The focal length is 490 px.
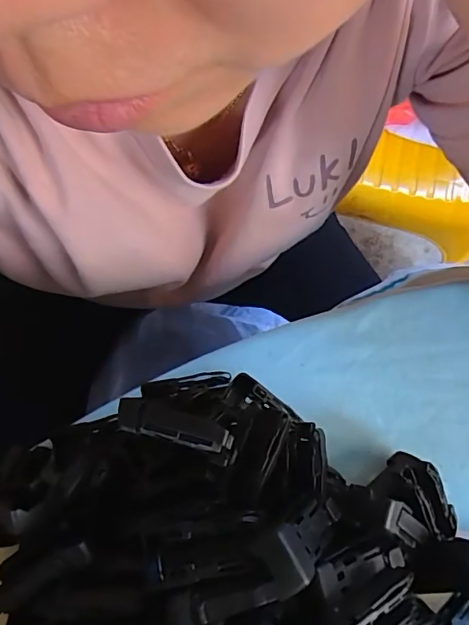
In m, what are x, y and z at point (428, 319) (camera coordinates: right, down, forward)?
(0.108, 0.004, 0.272)

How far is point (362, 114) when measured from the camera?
9.31 inches

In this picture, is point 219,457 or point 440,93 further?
point 440,93

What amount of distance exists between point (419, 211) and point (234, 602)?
0.732 metres

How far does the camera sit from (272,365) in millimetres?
264

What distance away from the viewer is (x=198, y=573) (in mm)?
171

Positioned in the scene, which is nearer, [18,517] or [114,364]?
[18,517]

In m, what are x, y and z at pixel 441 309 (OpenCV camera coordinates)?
(0.116, -0.002, 0.274)

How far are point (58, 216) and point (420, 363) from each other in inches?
7.84

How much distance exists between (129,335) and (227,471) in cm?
31.2

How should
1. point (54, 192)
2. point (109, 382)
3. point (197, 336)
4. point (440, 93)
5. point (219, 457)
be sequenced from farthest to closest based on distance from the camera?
point (197, 336), point (109, 382), point (440, 93), point (54, 192), point (219, 457)

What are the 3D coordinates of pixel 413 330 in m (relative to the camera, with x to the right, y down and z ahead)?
(0.099, 0.010, 0.270)

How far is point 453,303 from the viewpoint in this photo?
27.5 centimetres

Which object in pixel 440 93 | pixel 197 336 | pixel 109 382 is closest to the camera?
pixel 440 93

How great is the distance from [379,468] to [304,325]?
0.273 ft

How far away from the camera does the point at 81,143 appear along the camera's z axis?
0.690ft

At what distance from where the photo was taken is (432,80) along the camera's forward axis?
239 millimetres

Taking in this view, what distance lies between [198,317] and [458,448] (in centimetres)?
30.3

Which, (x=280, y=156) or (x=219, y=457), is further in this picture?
(x=280, y=156)

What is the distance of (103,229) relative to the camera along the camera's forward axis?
0.240m

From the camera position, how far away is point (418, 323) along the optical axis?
27.1cm

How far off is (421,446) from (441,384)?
3.6cm

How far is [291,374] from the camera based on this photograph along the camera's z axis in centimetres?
26.2
